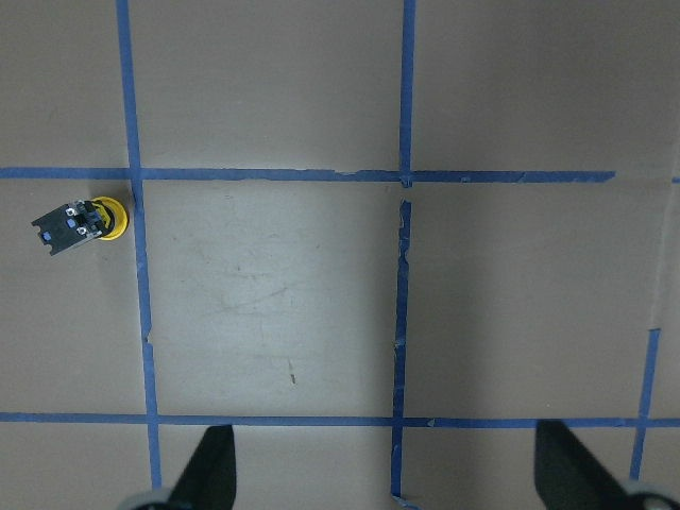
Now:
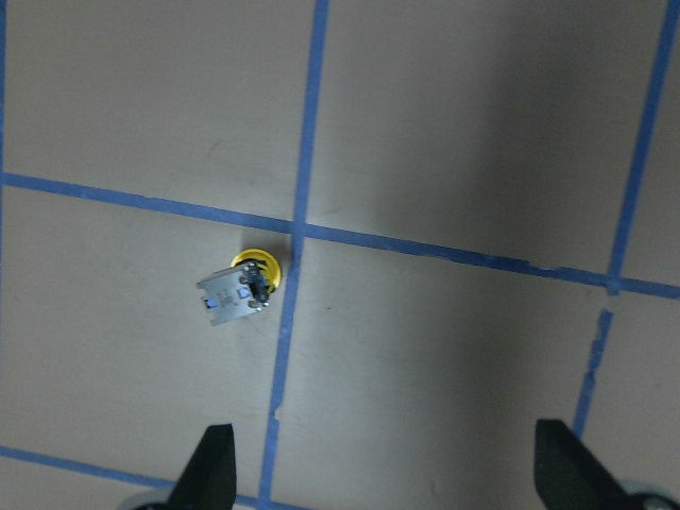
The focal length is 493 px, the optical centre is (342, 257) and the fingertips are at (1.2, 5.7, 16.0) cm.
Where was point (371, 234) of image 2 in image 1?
[199, 168]
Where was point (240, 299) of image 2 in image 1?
[69, 228]
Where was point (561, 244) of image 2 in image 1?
[357, 151]
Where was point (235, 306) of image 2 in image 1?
[66, 236]
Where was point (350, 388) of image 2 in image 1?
[206, 305]
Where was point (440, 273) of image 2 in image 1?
[263, 192]
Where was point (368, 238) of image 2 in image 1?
[196, 172]
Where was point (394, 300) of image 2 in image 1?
[229, 222]
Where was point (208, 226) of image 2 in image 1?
[58, 184]
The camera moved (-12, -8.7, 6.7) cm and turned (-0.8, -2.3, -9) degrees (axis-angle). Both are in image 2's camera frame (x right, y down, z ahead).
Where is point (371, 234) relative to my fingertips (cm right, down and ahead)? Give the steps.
Same point in image 1: (199, 168)
Lens distortion: small
Corrected for the turn = (199, 168) rotated by (0.8, 2.3, 9) degrees = (236, 142)
Shift in x = 236 - 371 = -135 px
Pixels from centre = 236 - 342 = -106 px
Depth = (focal length * move right - pixels from centre * move ahead) / shift = (493 * (-12) - (-106) * 6.7) / (-135) = (-5916 - (-710.2)) / (-135) = -5205.8 / (-135) = 38.6 cm
Right of the camera = (x - centre x) * depth / focal length = (371 - 342) * 38.6 / 493 = 2.3 cm
Down from the camera = (y - centre y) * depth / focal length = (234 - 257) * 38.6 / 493 = -1.8 cm
Offset = (right, down, depth) - fingertips = (2.3, -1.8, 38.6) - (1.2, 5.7, 16.0) = (1.1, -7.5, 22.6) cm
Is that point where the fingertips would close? no
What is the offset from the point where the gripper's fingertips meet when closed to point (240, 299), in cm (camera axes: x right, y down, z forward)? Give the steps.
Same point in image 1: (69, 228)
Lens distortion: small
Corrected for the turn = (69, 228) rotated by (0.8, 2.3, 9) degrees = (102, 182)
Shift in x = 102 - 240 = -138 px
Pixels from centre = 102 - 342 = -240 px
Depth = (focal length * move right - pixels from centre * move ahead) / shift = (493 * (-12) - (-240) * 6.7) / (-138) = (-5916 - (-1608)) / (-138) = -4308 / (-138) = 31.2 cm
Right of the camera = (x - centre x) * depth / focal length = (240 - 342) * 31.2 / 493 = -6.5 cm
Down from the camera = (y - centre y) * depth / focal length = (299 - 257) * 31.2 / 493 = 2.7 cm
Offset = (right, down, depth) - fingertips = (-6.5, 2.7, 31.2) - (1.2, 5.7, 16.0) = (-7.7, -3.0, 15.2) cm
Is that point where the fingertips would close? no
